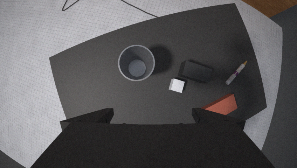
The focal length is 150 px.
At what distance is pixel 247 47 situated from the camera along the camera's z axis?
0.456 metres

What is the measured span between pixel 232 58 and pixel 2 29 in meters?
0.915

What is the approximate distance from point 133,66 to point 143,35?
0.317 ft

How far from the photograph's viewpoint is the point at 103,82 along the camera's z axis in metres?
0.426

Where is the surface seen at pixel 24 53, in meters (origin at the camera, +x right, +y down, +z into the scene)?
(-0.443, -0.111, 0.407)

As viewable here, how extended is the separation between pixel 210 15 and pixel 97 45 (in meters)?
0.381

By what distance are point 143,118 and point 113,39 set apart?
0.816 ft

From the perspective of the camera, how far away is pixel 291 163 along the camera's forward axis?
1350mm

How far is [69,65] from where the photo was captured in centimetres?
41.9

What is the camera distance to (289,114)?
4.345 ft

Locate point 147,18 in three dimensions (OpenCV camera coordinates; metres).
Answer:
(-0.003, -0.201, 0.434)

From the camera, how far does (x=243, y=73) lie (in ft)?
1.491

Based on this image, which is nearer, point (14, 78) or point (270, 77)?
point (14, 78)

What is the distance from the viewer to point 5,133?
1.307 ft

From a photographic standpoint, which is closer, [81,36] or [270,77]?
[81,36]

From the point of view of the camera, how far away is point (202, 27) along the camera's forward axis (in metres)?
0.444
